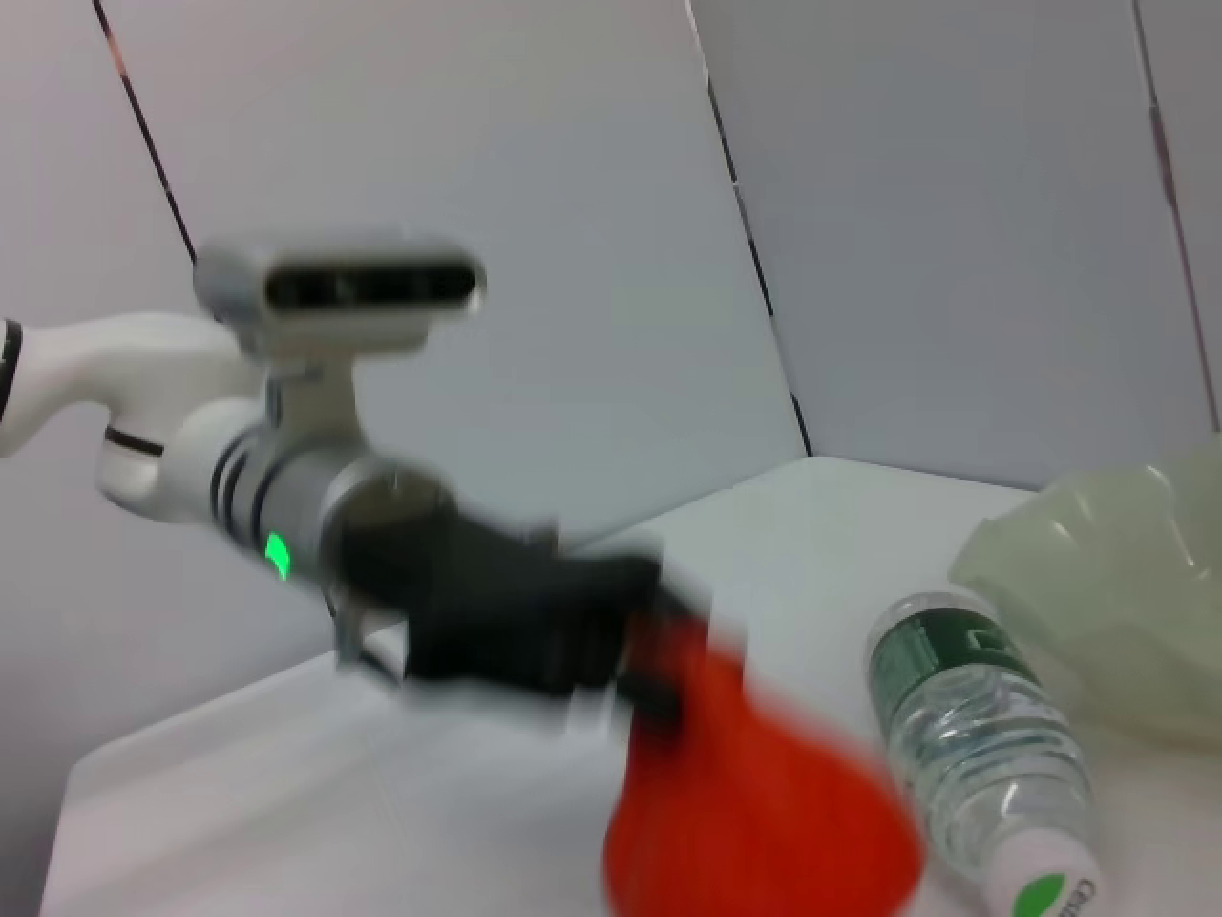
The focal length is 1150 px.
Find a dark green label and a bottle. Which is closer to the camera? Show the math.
Dark green label: pixel (936, 640), depth ≈ 41.6 cm
Bottle: pixel (986, 759), depth ≈ 35.6 cm
Compare the depths: 35.6 < 41.6
Closer: bottle
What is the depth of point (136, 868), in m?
0.575
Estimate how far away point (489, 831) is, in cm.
50.7
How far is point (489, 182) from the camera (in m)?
0.823
